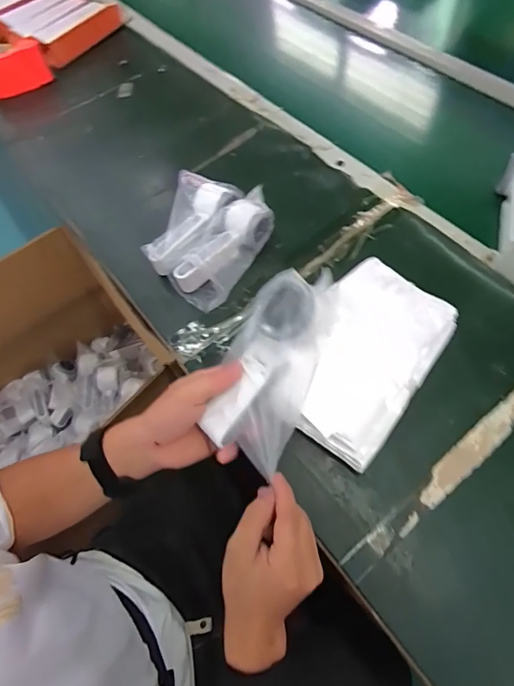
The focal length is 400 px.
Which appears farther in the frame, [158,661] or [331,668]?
[331,668]

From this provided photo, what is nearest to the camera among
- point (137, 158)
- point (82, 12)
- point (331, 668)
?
point (331, 668)

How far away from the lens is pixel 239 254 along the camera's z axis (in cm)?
59.1

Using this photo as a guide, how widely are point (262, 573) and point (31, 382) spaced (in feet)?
2.783

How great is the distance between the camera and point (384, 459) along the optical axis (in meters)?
0.465

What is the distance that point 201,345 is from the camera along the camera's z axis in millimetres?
556

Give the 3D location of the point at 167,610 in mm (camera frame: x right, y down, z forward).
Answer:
(-111, 331, 495)

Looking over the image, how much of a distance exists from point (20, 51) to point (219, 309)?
2.441 ft

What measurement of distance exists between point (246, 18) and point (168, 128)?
3.973ft

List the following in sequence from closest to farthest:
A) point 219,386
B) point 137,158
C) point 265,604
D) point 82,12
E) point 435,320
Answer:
point 265,604 < point 219,386 < point 435,320 < point 137,158 < point 82,12

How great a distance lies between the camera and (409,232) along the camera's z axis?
57.7 cm

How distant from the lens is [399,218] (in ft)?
1.954

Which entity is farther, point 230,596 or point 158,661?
point 158,661

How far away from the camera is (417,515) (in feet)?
1.411

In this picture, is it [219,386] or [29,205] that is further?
[29,205]

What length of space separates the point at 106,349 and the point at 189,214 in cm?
61.8

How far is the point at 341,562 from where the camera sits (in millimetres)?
416

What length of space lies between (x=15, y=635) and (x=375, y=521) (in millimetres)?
335

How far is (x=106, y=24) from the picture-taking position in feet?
3.037

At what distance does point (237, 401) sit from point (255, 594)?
15.5 cm

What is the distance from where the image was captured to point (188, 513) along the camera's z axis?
23.26 inches

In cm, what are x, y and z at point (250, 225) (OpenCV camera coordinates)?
(-0.9, -16.8, 57.4)

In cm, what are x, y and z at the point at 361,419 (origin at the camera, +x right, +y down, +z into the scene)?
(11.4, 8.4, 44.0)
